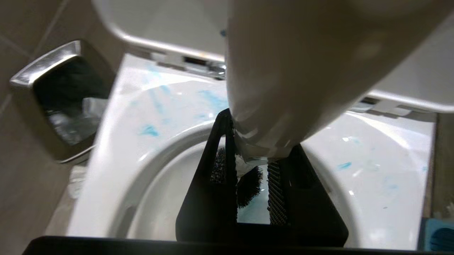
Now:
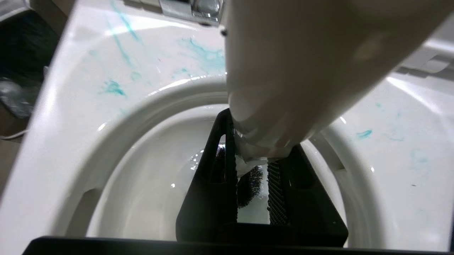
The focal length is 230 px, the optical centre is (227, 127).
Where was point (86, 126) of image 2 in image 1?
[130, 160]
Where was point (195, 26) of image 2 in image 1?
[210, 80]
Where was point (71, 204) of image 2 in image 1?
[118, 218]
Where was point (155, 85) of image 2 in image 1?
[180, 127]
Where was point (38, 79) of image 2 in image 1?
[79, 108]
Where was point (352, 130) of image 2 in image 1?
[334, 162]
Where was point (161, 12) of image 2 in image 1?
[185, 70]
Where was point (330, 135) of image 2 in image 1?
[319, 165]
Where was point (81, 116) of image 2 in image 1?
[126, 152]
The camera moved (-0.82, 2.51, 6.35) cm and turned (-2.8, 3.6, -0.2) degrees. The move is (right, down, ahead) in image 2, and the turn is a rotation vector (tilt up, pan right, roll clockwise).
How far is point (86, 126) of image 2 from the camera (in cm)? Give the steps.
In image 1: (130, 160)
Lens distortion: small
With the camera's turn undone = (130, 160) rotated by (2.8, -3.6, 0.2) degrees = (113, 149)
Shift in x = 113 - 86 = 27 px
Pixels from centre = 113 - 227 = -114 px
Depth = (focal length × move right - pixels from centre × move ahead) / shift = (230 × (-0.82) - (-114) × 6.35) / 27 = (-188.6 - (-723.9)) / 27 = 535.3 / 27 = 19.8 cm
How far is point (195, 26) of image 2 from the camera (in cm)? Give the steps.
In image 1: (210, 80)
Lens distortion: small
With the camera's turn undone = (210, 80) rotated by (2.8, -3.6, 0.2) degrees = (195, 68)
Shift in y = 68 - 26 = 42 px
Pixels from centre = 68 - 127 = -59 px
Depth = (focal length × move down - pixels from centre × move ahead) / shift = (230 × 2.51 - (-59) × 6.35) / 42 = (577.3 - (-374.65)) / 42 = 951.95 / 42 = 22.7 cm
